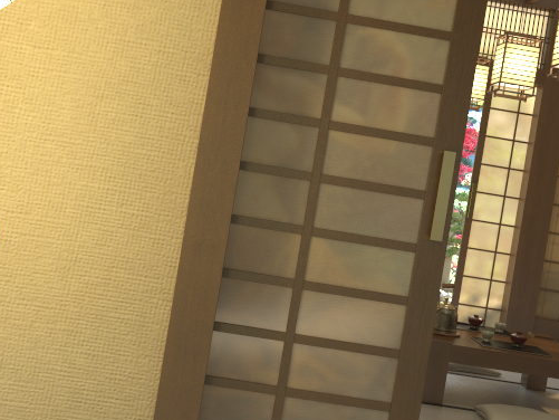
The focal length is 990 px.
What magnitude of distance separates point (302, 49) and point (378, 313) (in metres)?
0.92

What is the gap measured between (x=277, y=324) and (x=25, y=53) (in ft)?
3.94

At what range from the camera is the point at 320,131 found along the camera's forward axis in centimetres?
329

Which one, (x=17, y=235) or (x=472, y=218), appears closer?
(x=17, y=235)

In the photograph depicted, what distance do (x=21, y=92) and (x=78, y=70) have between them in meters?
0.19

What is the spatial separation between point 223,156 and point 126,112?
0.34 m

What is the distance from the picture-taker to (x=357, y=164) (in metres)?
3.31

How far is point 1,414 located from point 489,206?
20.5 ft

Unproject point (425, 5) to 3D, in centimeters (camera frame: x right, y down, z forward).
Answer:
(49, -69, 329)

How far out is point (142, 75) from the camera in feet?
10.3

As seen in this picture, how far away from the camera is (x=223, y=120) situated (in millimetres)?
3099

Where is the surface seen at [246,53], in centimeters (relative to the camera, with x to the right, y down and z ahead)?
(-11, -49, 309)

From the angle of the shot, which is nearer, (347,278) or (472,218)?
(347,278)

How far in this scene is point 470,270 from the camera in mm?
8753

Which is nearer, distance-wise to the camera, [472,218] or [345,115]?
[345,115]

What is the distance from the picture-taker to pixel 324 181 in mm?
3300

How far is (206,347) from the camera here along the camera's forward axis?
313 cm

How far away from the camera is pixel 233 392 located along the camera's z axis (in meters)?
3.32

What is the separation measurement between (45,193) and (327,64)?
1.01 metres

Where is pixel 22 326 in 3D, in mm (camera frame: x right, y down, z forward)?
(-809, 366, 3150)

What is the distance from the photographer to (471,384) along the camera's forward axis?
623cm
